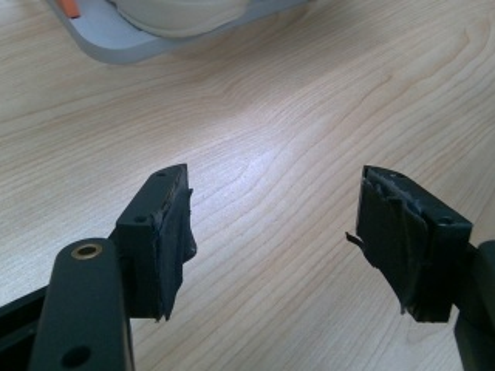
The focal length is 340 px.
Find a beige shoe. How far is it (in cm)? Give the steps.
Position in the image: (172, 19)
Edges: (127, 18), (234, 18)
Size in pixels = 234 - 127 = 107 px
True size ≈ 6.3 cm
Depth = focal length · true size / size in pixels = 340 · 6.3 / 107 = 20.0 cm
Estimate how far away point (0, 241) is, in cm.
14.5
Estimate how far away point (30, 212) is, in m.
0.154
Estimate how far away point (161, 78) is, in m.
0.205
